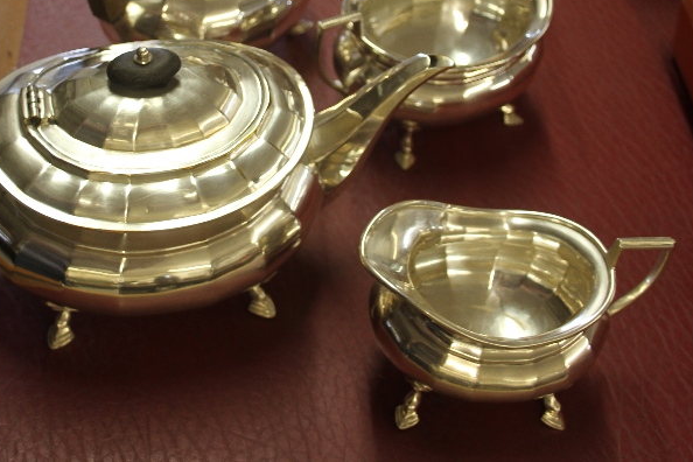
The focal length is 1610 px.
> Tell me the distance between the camera and the silver sugar bowl.
A) 47 cm
B) 26 cm
C) 155 cm
D) 85 cm
D
> Could you estimate how far the surface at x=233, y=314 is from the camera?
A) 156 cm
B) 226 cm
C) 108 cm
D) 74 cm
D
> Report the depth value at the silver teapot @ x=127, y=167.
A) 101 cm
B) 67 cm
B
> Between the surface at x=685, y=109 and the surface at x=109, y=230, which is at greater depth?
A) the surface at x=109, y=230
B) the surface at x=685, y=109
B
